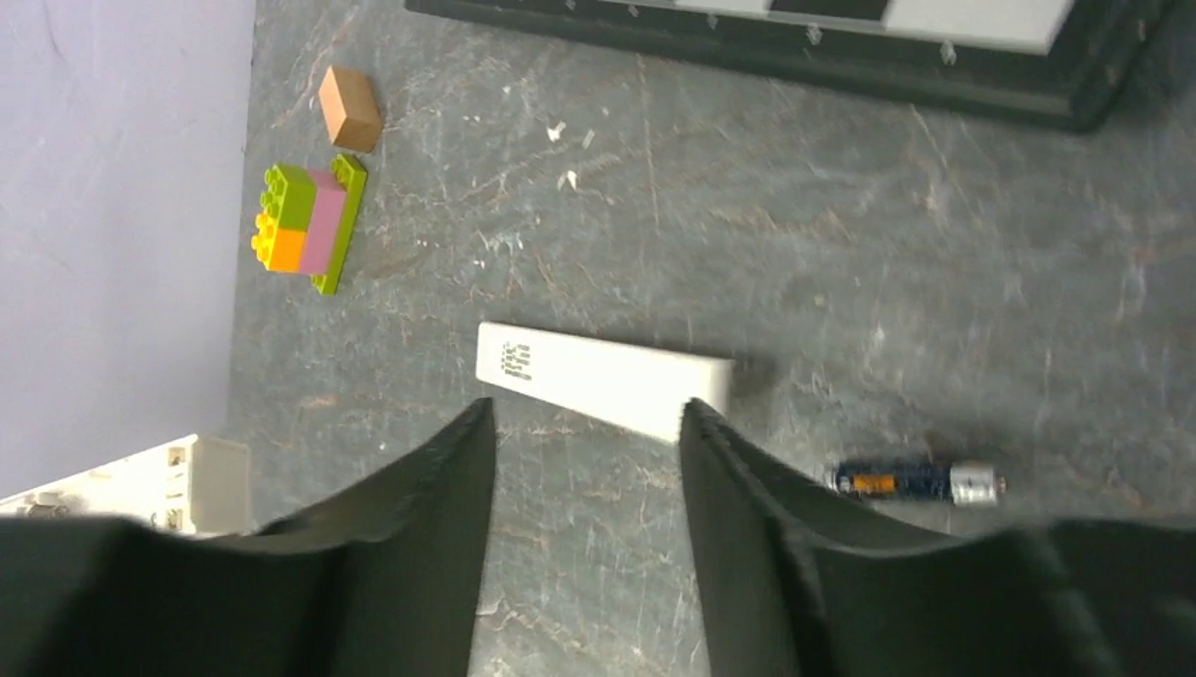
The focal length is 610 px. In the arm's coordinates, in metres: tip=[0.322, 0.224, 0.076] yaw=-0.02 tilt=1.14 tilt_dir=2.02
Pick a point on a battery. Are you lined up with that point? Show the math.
Battery: pixel (918, 481)
Spot straight below the gripper: (737, 400)
Error right in the picture ≈ 0.056 m
Error up in the picture ≈ -0.019 m
Picture right, in the arm's axes = (cos(yaw), sin(yaw)) = (cos(-0.02), sin(-0.02)) = (1.000, -0.020)
Picture up, in the arm's axes = (-sin(yaw), cos(yaw)) = (0.020, 1.000)
Move = error right × picture right + error up × picture up = 0.056 × (1.000, -0.020) + (-0.019) × (0.020, 1.000) = (0.056, -0.020) m
New position = tip + move = (0.322, 0.224) + (0.056, -0.020) = (0.378, 0.204) m
Distance to move = √(0.056² + (-0.020)²) = 0.059 m
Lined up (within 0.02 m)? 0.059 ≥ 0.02, so no
